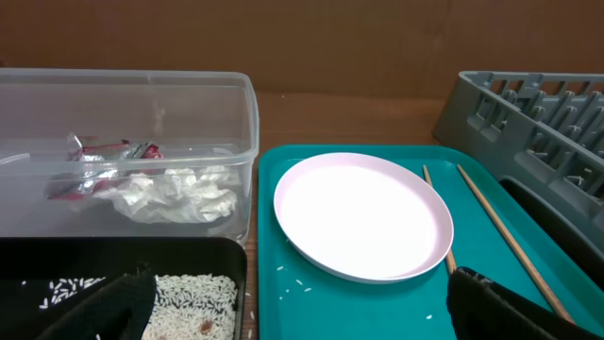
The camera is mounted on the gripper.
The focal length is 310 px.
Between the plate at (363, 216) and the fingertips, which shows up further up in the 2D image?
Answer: The plate at (363, 216)
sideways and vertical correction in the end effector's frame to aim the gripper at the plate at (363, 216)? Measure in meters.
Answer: Right 0.066 meters, then down 0.119 meters
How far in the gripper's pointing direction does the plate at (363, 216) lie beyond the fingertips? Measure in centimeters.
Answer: Roughly 20.7 centimeters
